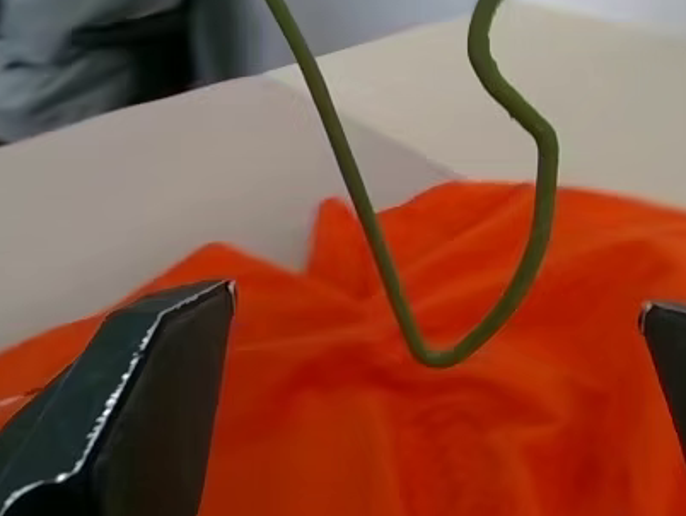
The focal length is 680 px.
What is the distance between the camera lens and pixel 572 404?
0.852 feet

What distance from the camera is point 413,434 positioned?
0.878 feet

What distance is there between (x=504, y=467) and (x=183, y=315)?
7.57 inches

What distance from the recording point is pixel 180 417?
0.08m

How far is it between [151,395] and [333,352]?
237mm

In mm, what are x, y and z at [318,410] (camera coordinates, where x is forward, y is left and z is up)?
(283, 10, -64)

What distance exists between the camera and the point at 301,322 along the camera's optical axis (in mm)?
333

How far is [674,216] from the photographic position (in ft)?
1.13

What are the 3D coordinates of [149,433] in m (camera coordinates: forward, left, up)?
(0.067, 0.019, -0.017)

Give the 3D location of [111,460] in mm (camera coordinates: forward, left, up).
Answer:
(60, 20, -18)

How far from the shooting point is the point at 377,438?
0.27 meters

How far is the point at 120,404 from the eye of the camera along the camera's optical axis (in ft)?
0.21

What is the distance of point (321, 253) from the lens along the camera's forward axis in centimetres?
39.5

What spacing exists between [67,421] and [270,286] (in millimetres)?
299

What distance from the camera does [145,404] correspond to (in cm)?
6.7
